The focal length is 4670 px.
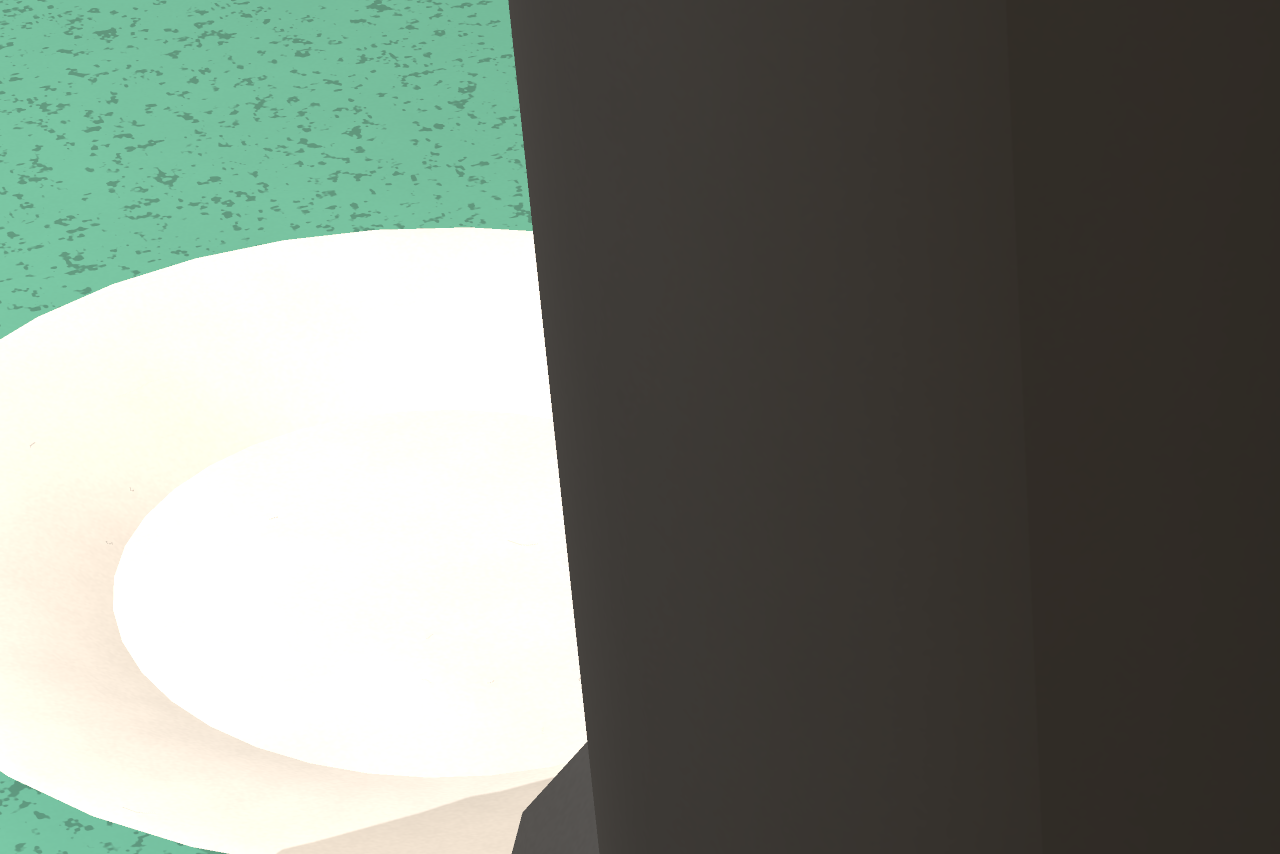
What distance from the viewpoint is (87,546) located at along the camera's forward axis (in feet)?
2.288

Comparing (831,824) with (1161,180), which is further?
(831,824)

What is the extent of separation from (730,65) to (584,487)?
53 millimetres

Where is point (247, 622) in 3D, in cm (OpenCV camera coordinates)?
(-5.8, 2.9, 68.5)

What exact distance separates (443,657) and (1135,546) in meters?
0.349

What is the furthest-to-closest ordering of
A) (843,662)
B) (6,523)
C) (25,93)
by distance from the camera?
(25,93), (6,523), (843,662)

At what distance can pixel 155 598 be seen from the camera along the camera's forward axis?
69.0cm

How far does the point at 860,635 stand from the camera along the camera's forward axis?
1.126 feet

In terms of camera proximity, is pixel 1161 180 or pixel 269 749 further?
pixel 269 749

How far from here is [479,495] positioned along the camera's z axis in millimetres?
715

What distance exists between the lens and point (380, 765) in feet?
2.148

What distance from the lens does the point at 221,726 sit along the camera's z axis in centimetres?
66.2

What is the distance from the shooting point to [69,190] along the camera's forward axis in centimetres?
80.4

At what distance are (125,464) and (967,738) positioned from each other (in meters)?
0.384

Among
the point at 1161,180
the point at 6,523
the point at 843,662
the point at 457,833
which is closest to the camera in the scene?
the point at 1161,180

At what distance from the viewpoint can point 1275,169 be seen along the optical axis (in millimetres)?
321

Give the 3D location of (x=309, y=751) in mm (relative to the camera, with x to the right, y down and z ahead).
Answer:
(-47, 46, 657)

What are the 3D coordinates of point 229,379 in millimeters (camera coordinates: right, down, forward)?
(-64, -7, 733)

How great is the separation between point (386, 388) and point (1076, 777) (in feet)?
1.313

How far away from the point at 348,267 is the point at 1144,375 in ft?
1.425

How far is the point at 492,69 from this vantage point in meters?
0.844

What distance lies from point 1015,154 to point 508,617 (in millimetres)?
375
